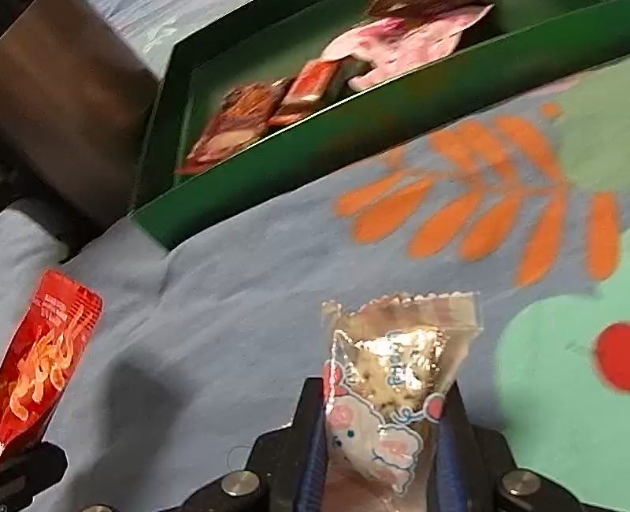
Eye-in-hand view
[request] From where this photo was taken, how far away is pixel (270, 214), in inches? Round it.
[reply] 9in.
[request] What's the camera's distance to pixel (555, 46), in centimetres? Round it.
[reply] 19cm.
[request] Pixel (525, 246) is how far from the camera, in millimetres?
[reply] 158mm.
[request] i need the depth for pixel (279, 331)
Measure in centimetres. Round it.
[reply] 19cm.
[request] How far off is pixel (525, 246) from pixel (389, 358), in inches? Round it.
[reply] 3in.
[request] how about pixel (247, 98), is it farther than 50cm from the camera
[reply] No.
